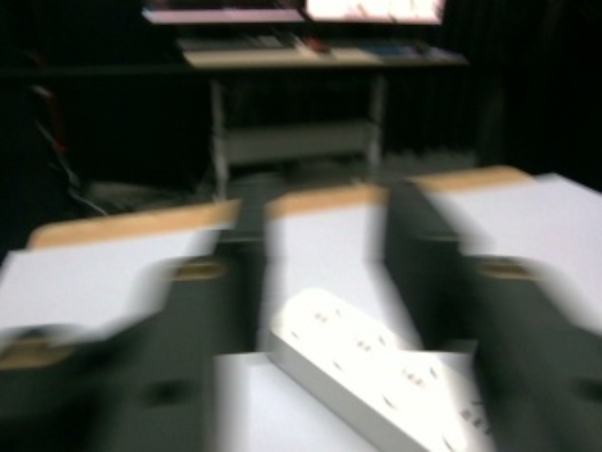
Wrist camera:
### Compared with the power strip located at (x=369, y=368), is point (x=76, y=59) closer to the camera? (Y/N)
N

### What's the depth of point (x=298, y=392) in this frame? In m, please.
0.301 m

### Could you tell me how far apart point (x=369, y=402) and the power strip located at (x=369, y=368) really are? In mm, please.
29 mm

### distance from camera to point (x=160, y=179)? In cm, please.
220.4 cm

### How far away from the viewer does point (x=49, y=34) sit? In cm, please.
183.7 cm

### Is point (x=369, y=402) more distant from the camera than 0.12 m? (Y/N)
Y

